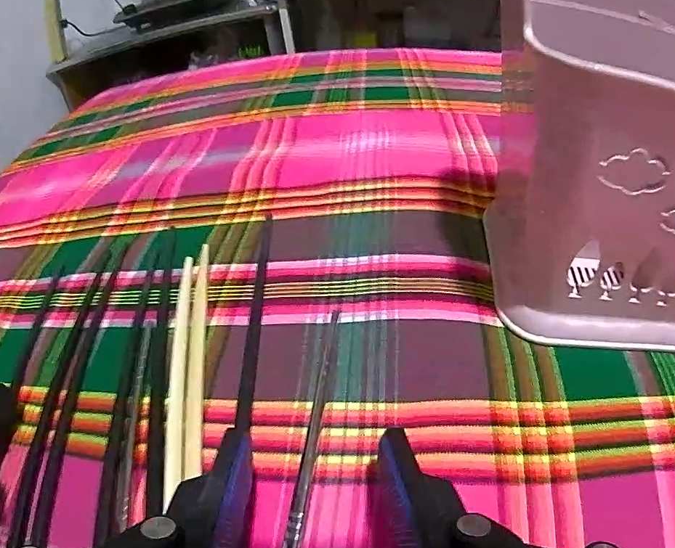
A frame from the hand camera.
Operator: whats closer to the camera the pale chopsticks at (195, 377) or point (438, 205)
Robot: The closer one is the pale chopsticks at (195, 377).
Operator: Which has the larger depth value, point (601, 356) or point (611, 464)?
Robot: Point (601, 356) is the more distant one.
Operator: closer one? point (248, 189) / point (285, 455)
Robot: Pretty sure it's point (285, 455).
Operator: Estimate how far from the lens point (108, 469) is.
Robot: 14.0 centimetres from the camera.
Operator: What is the distance between the camera and point (445, 497)?
Robot: Maybe 8.6 centimetres.
